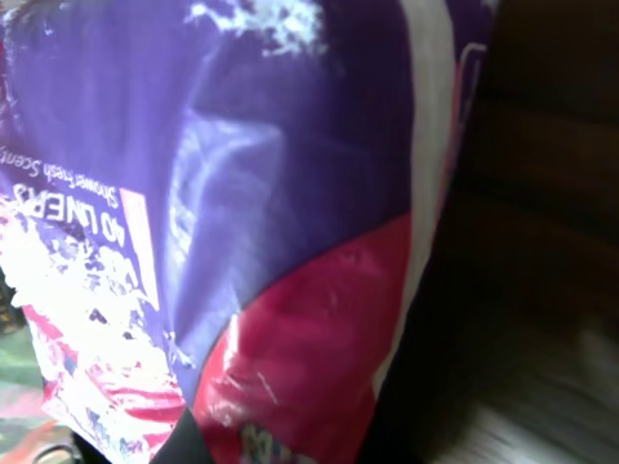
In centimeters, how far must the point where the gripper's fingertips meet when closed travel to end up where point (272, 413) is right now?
3.7

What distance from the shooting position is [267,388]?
0.190ft

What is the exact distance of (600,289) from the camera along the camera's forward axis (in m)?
0.065

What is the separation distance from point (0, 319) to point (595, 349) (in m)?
0.592

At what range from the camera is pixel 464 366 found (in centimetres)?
8.5

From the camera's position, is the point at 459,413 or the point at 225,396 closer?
the point at 225,396

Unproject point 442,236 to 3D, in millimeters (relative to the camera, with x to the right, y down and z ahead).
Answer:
(24, 1, 79)

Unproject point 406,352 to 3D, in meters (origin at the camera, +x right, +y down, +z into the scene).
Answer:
(0.020, 0.026, 0.092)

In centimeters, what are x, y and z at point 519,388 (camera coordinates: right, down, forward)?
(3.7, 2.8, 7.8)

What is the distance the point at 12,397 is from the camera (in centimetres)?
86.3

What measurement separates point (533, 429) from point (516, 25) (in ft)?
0.221

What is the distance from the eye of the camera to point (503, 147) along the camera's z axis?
0.221 feet

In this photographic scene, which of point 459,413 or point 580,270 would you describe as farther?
point 459,413

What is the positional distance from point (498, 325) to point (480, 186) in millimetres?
25

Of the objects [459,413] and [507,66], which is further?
[459,413]

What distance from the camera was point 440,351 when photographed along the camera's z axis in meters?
0.087

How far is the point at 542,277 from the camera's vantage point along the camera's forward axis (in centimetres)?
7.0

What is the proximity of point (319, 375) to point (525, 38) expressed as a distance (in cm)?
5.5

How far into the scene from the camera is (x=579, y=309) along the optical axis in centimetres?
6.8

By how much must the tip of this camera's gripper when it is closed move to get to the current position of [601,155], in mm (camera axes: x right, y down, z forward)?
(49, -45, -34)

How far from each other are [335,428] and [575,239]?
45 mm

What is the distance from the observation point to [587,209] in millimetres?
63
